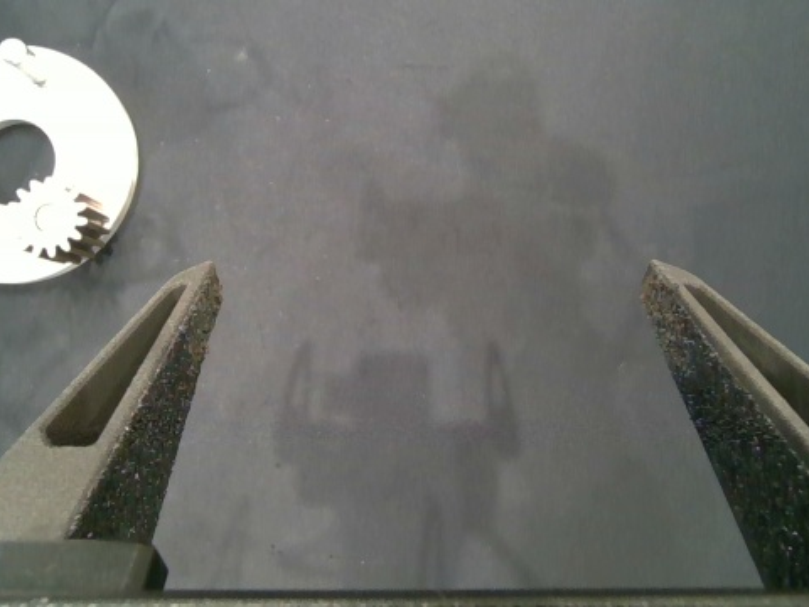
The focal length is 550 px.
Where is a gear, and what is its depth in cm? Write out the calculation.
Location: (63, 220)
Opposite edges: (15, 202), (101, 245)
Size in the image = √((101 - 15)² + (245 - 202)²) = 96 px
Physical size ≈ 5.0 cm
Distance from the camera = focal length · physical size / size in the image = 550 · 5.0 / 96 = 28.6 cm
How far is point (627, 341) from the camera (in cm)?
30.8
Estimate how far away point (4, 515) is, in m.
0.07
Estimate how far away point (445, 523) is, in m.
0.30
